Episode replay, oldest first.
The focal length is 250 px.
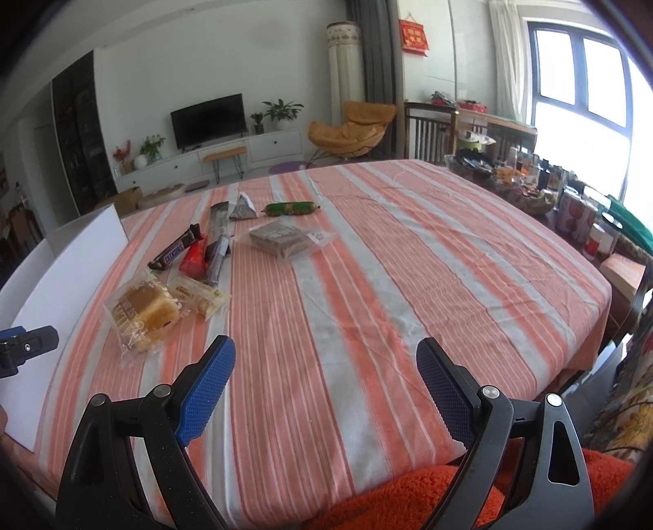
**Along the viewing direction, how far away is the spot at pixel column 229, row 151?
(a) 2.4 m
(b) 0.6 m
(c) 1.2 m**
(a) 2.4 m

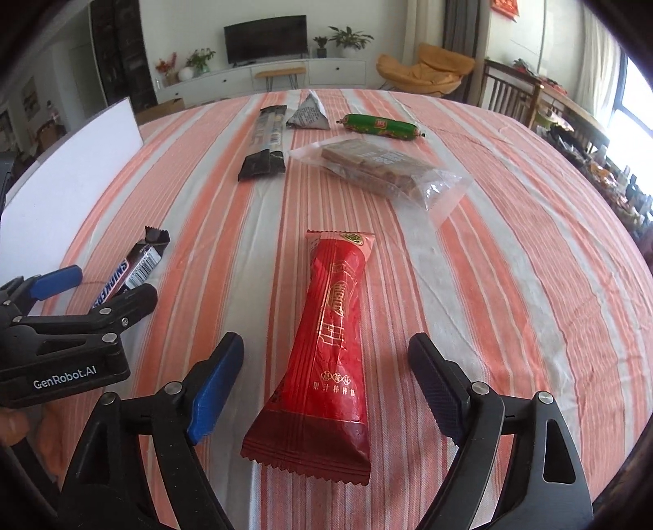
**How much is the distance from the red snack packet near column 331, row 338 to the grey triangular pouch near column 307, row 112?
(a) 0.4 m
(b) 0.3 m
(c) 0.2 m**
(b) 0.3 m

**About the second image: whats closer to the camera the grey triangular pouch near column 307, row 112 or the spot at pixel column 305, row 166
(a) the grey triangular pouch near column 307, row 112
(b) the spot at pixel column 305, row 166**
(b) the spot at pixel column 305, row 166

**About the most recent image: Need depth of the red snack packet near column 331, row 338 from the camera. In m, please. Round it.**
0.1 m

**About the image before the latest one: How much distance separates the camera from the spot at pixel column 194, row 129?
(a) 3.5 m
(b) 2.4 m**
(b) 2.4 m

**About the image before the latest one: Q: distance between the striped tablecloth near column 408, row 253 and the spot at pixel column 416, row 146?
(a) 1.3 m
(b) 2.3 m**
(b) 2.3 m

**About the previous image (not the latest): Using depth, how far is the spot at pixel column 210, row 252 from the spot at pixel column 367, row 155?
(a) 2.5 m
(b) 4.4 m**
(a) 2.5 m

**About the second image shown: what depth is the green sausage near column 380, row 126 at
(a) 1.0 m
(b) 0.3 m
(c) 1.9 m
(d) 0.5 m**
(b) 0.3 m

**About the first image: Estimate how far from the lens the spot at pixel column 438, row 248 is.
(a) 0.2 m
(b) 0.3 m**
(b) 0.3 m

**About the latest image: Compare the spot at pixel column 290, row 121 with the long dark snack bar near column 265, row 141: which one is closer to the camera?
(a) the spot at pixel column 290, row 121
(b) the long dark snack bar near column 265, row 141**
(b) the long dark snack bar near column 265, row 141

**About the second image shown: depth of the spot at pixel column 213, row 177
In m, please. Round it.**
0.2 m

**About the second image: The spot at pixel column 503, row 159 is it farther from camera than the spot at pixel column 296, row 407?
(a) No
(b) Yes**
(b) Yes

